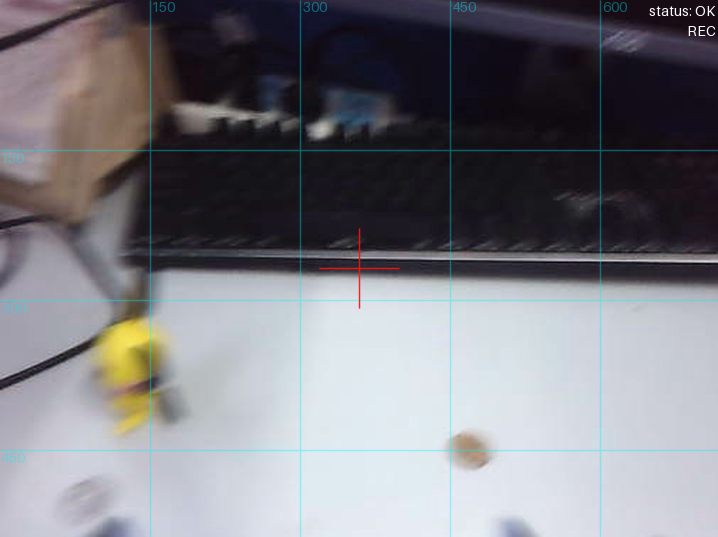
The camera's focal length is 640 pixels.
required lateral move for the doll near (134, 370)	left
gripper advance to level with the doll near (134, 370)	15.4 centimetres
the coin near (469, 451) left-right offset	5.3 centimetres to the right
